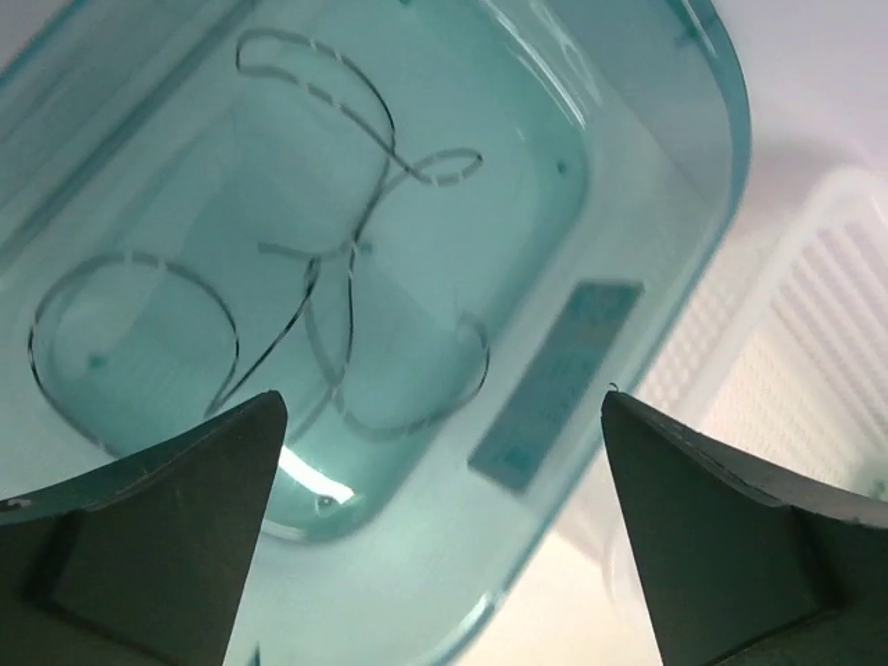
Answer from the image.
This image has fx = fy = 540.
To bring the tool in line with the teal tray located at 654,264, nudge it right.
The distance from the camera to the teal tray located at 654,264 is 281 mm.
